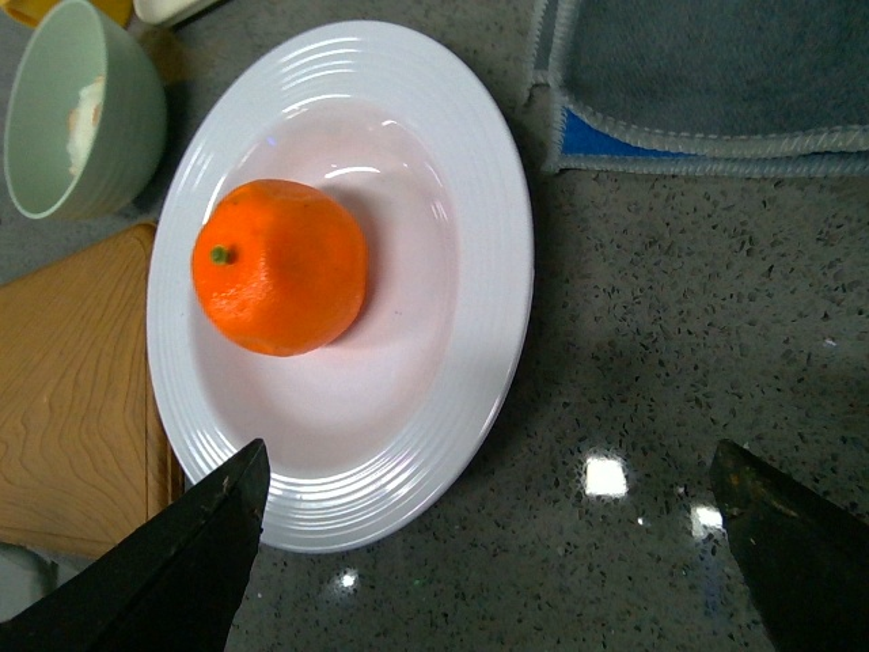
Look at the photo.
If you push the orange located at (279, 264) sideways from its left side, as seen from the camera, does it move away from the gripper or toward the gripper?
toward the gripper

As the wrist camera sees it, which direction, left or right, brings the gripper toward contact with the orange located at (279, 264)?
left

